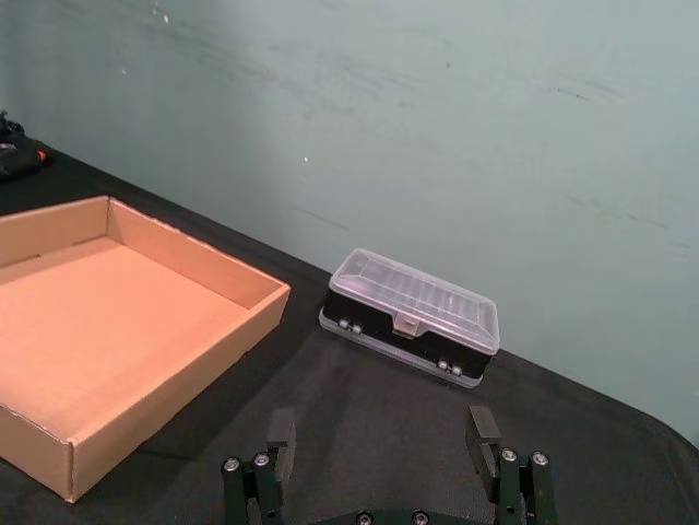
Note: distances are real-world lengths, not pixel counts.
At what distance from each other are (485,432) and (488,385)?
0.274m

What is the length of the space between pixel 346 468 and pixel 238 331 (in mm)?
115

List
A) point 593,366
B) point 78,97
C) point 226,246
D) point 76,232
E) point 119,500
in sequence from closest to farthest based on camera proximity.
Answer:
point 119,500 → point 76,232 → point 226,246 → point 593,366 → point 78,97

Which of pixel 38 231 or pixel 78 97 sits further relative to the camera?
pixel 78 97

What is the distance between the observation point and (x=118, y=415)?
0.205 meters

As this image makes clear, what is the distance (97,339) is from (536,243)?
599 millimetres

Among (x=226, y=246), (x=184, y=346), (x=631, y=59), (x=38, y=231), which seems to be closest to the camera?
(x=184, y=346)

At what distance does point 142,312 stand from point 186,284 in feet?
0.181

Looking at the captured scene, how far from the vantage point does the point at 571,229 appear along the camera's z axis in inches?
25.15

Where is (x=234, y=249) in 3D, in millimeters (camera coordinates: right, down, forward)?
(-124, -15, 465)

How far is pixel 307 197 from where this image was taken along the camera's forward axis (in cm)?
76.7

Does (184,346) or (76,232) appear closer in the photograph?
(184,346)

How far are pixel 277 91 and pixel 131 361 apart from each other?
55.9 centimetres

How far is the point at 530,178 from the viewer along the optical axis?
2.084 feet

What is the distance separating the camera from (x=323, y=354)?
359 mm

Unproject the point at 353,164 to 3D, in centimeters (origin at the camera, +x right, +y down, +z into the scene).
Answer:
(0.8, -16.5, 72.0)

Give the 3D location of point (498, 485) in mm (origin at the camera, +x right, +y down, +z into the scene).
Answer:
(44, 65, 126)

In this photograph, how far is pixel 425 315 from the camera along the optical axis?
372 millimetres

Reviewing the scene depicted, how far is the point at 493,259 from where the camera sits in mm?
695

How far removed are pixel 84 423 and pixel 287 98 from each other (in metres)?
0.604

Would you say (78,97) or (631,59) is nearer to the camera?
(631,59)

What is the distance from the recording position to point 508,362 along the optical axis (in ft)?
1.450

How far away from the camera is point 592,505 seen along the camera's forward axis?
0.313 metres
